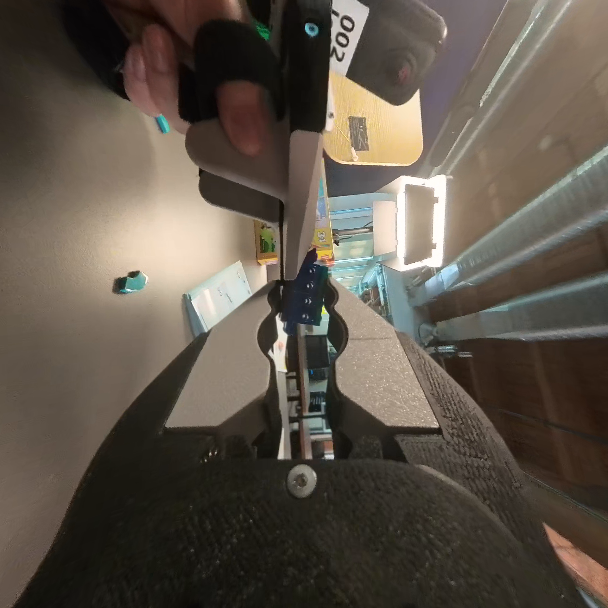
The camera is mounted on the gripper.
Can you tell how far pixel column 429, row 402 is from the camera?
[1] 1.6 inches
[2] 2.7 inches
[2]

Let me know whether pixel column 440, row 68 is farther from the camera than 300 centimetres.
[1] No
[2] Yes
[1]

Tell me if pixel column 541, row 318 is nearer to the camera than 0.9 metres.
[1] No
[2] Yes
[1]

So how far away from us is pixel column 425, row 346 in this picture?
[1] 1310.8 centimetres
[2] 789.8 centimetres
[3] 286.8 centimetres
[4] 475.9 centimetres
[4]

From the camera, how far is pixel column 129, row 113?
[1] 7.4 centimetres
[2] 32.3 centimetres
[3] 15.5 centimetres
[3]

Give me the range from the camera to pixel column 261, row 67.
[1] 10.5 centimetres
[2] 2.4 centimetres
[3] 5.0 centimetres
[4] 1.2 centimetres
[1]

